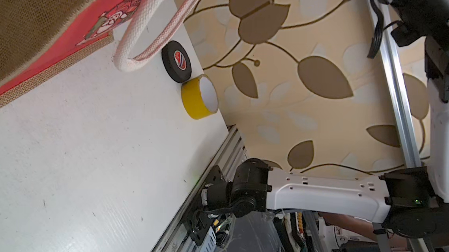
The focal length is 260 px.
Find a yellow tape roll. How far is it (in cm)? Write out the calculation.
Pixel: (197, 89)
Endpoints: (192, 79), (206, 116)
Size in pixels = √((206 - 192)² + (116 - 79)²) = 40 px
True size ≈ 8.4 cm
Distance from the camera = focal length · true size / size in pixels = 260 · 8.4 / 40 = 54.6 cm
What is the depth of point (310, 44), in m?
0.652
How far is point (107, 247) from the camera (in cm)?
36.5
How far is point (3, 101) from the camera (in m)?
0.292
